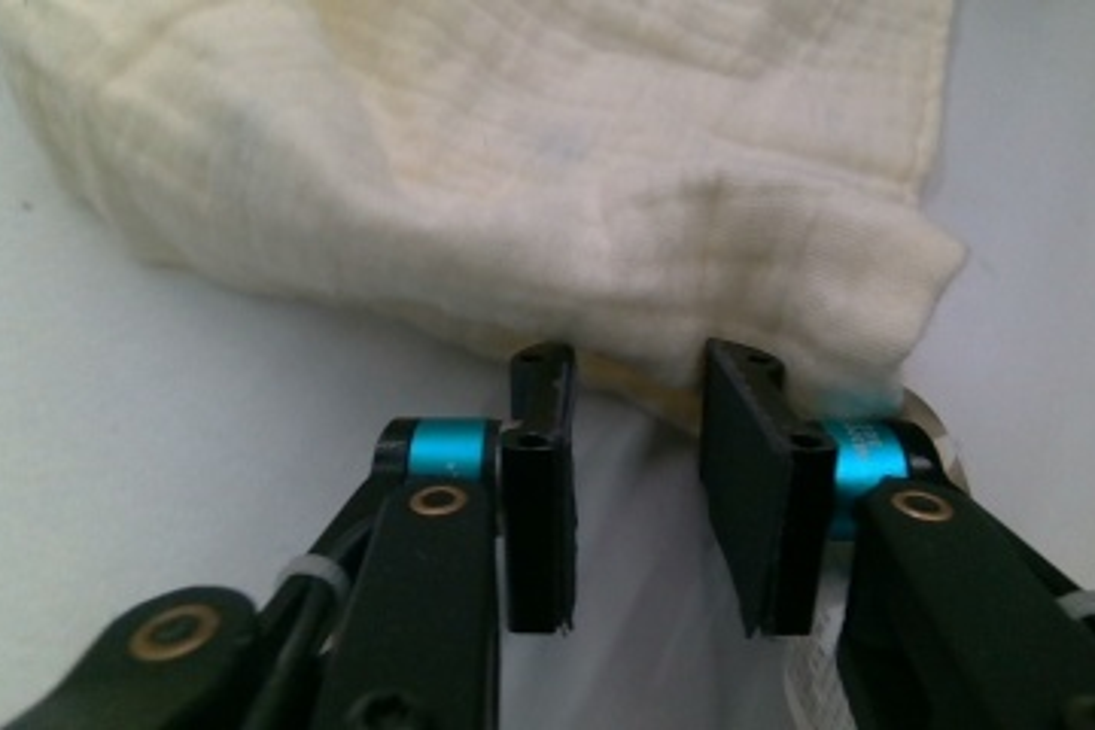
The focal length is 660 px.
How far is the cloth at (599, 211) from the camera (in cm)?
11.7
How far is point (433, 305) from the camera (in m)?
0.100
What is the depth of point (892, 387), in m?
0.091
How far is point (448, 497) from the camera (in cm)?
7.2
